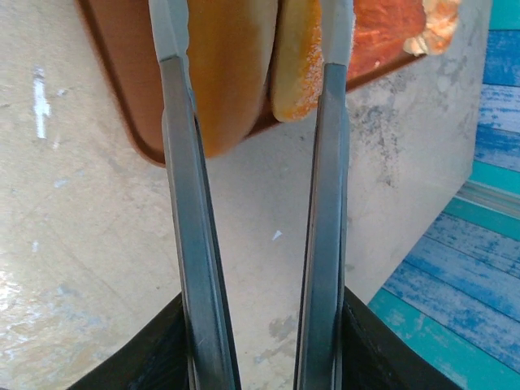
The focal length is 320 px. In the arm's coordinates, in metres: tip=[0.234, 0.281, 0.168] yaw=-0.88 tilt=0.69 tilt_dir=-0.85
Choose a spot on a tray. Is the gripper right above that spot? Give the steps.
Tray: pixel (118, 73)
Spot straight below the gripper: (265, 301)
Error right in the image: about 0.015 m, after correcting for the viewing angle (in raw pixels, the point is left of the landing spot)
Error up in the image: about 0.053 m
Image right, in the arm's axes = (cos(yaw), sin(yaw)) = (cos(-0.88), sin(-0.88)) = (0.637, -0.771)
Image up, in the arm's axes = (-sin(yaw), cos(yaw)) = (0.771, 0.637)
Move = error right * image right + error up * image up = 0.015 * (0.637, -0.771) + 0.053 * (0.771, 0.637) = (0.050, 0.022) m
Target = tip + move = (0.234, 0.281) + (0.050, 0.022) = (0.284, 0.303) m
Distance to move = sqrt(0.050^2 + 0.022^2) = 0.055 m
Lined up (within 0.02 m)? 0.055 >= 0.02, so no
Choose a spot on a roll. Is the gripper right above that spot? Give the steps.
Roll: pixel (296, 69)
Spot straight below the gripper: (265, 301)
Error right in the image: about 0.120 m
Error up in the image: about 0.050 m
Image right, in the arm's axes = (cos(yaw), sin(yaw)) = (cos(-0.88), sin(-0.88)) = (0.637, -0.771)
Image up, in the arm's axes = (-sin(yaw), cos(yaw)) = (0.771, 0.637)
Move = error right * image right + error up * image up = 0.120 * (0.637, -0.771) + 0.050 * (0.771, 0.637) = (0.115, -0.061) m
Target = tip + move = (0.234, 0.281) + (0.115, -0.061) = (0.349, 0.220) m
Distance to move = sqrt(0.115^2 + (-0.061)^2) = 0.130 m
Lined up (within 0.02 m)? 0.130 >= 0.02, so no
